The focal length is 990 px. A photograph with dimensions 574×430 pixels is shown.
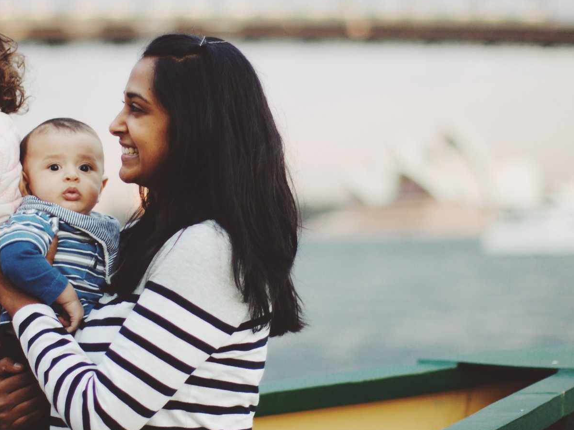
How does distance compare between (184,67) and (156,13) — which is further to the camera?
(156,13)

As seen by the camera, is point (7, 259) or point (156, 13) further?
point (156, 13)

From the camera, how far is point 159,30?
19.8m

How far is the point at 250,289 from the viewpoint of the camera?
128cm

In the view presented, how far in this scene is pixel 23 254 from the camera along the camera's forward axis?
137 centimetres

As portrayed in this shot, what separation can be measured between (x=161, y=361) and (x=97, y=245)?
0.38m

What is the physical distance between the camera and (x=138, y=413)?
1226 millimetres

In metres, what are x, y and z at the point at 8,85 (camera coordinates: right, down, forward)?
(-0.48, -0.22, 1.67)

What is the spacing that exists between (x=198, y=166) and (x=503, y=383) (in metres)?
1.73

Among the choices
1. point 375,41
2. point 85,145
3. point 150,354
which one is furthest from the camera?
point 375,41

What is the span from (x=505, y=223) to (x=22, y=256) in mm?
53021

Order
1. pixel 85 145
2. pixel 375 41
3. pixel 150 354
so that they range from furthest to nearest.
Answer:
pixel 375 41, pixel 85 145, pixel 150 354

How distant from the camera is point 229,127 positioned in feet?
4.39

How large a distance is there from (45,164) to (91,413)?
507mm

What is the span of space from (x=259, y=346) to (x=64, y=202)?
1.36 ft

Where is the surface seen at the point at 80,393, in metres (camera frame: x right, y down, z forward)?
(-0.26, 0.22, 1.23)

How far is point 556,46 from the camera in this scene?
71.8ft

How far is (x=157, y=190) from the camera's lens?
1.40 meters

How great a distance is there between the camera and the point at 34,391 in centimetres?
148

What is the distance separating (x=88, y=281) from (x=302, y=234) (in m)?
0.35

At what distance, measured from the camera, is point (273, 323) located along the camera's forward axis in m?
1.39

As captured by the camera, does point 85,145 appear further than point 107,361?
Yes

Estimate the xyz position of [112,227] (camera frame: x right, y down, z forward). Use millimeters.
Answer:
(-290, 20, 1629)
